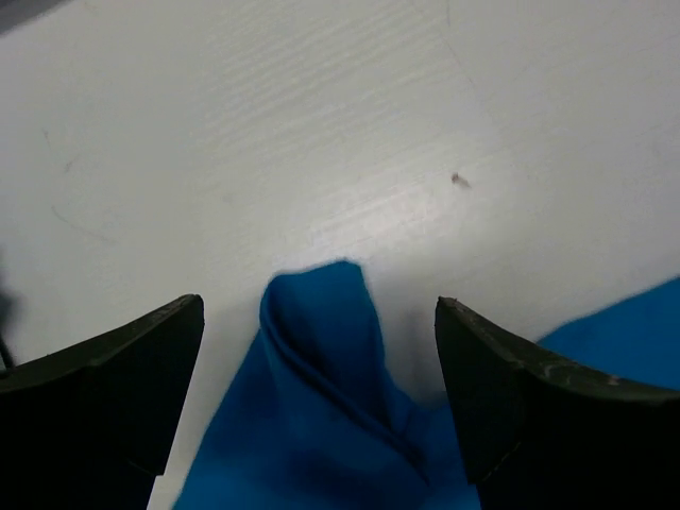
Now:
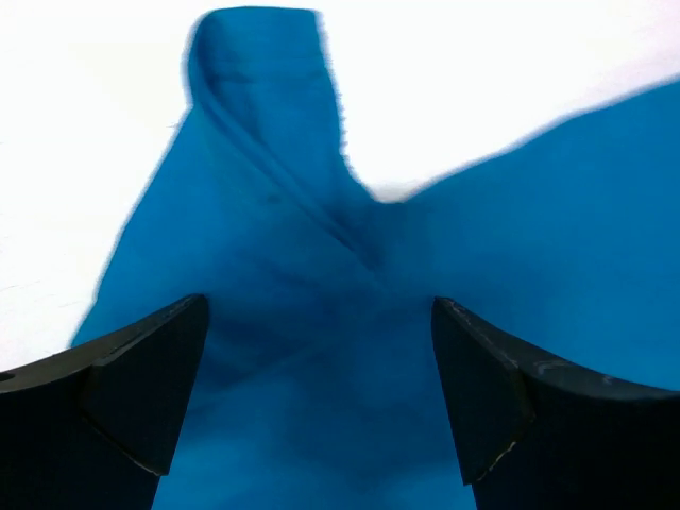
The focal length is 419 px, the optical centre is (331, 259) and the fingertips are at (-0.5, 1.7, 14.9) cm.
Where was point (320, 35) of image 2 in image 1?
[365, 282]
